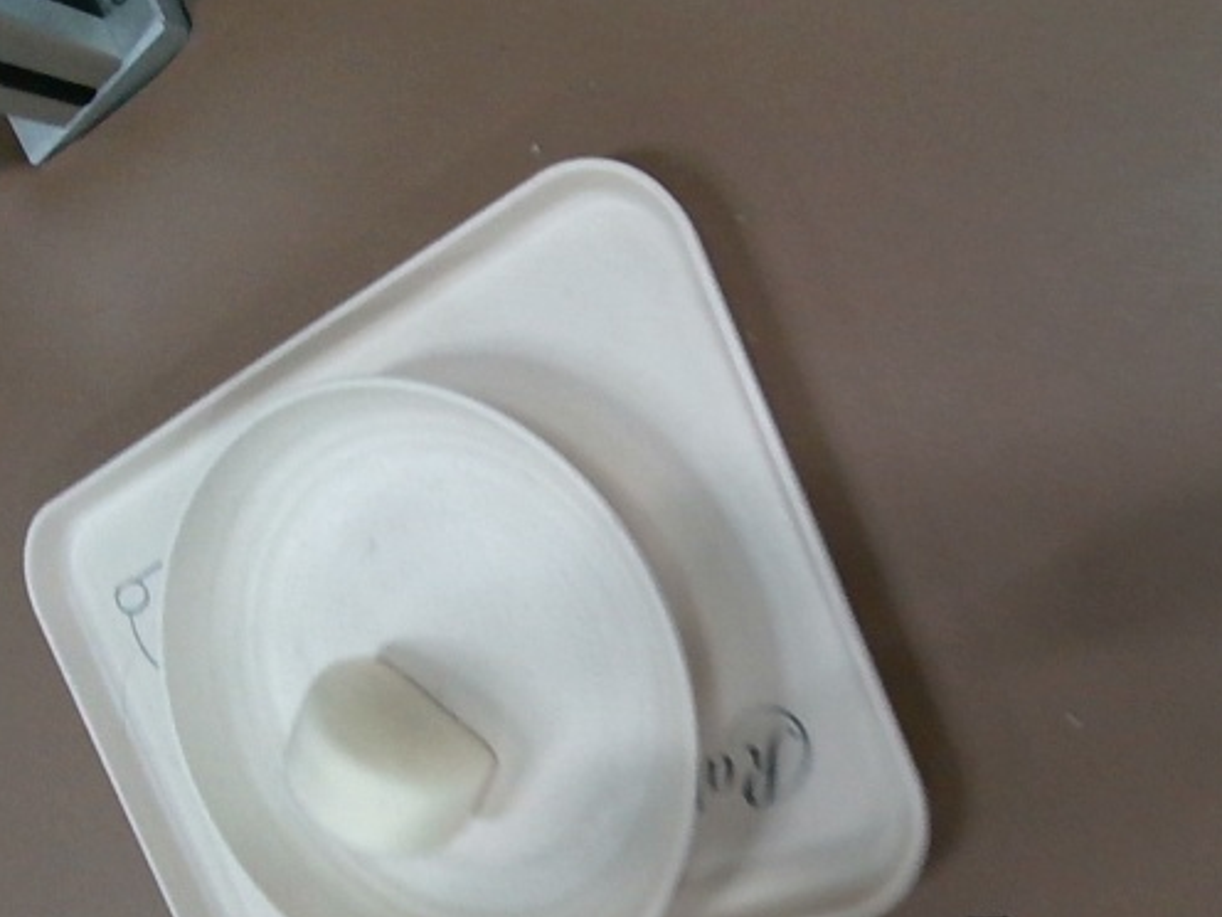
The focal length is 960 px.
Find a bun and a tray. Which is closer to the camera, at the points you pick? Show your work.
Bun: pixel (392, 753), depth ~ 30.7 cm
Tray: pixel (570, 269), depth ~ 26.7 cm
Compare the depths: 26.7 < 30.7
Closer: tray
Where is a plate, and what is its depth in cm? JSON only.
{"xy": [272, 538], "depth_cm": 32.8}
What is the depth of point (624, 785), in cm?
29.6
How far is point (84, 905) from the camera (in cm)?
40.9
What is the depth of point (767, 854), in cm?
28.3
